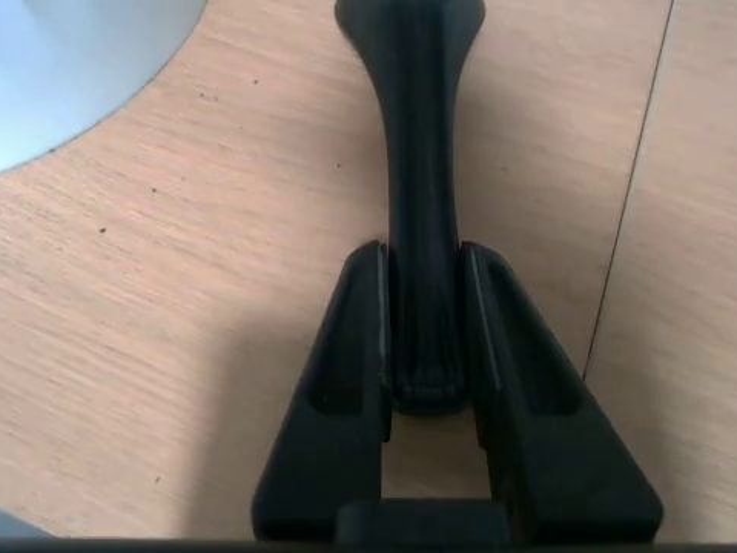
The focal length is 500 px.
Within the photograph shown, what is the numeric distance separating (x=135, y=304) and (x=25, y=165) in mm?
57

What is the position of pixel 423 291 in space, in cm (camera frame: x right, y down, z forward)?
(1.2, 0.3, 11.5)

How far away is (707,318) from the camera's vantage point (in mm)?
125

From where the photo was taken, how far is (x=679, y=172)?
0.142 meters

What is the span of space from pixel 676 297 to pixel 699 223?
0.079 ft

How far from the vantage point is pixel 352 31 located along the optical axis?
0.155m

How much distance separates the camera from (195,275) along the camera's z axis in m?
0.133

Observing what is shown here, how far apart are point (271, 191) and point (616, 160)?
10.0cm

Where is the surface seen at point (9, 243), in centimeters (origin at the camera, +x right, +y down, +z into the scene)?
(-9.8, -0.9, 14.1)

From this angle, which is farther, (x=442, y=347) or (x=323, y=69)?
(x=323, y=69)

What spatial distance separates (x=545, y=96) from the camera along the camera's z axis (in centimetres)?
15.6

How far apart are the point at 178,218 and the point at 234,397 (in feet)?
0.165

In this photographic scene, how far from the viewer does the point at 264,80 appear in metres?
0.156

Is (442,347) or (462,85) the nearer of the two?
(442,347)

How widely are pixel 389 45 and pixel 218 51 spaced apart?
59mm

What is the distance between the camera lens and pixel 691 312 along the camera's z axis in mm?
126

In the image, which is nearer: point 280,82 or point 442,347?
point 442,347

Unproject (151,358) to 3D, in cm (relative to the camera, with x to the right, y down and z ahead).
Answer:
(-5.5, 2.1, 13.0)

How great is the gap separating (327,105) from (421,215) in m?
0.055

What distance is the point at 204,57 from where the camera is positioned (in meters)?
0.160

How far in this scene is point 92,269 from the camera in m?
0.137
